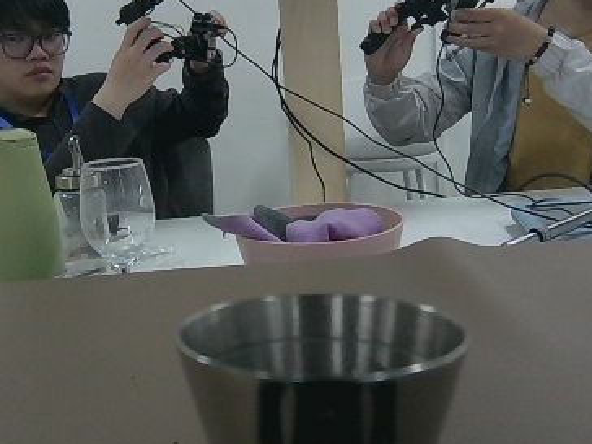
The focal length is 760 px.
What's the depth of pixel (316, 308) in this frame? Roughly 21.9 centimetres.
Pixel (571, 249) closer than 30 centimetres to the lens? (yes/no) No.
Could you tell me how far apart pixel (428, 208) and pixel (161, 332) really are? Roughly 86.6 centimetres.
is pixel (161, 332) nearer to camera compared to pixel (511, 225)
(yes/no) Yes.
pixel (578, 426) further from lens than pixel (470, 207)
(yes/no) No.
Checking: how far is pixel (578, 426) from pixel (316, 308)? Roughly 23.6 centimetres.
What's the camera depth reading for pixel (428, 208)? Roughly 134.2 centimetres.
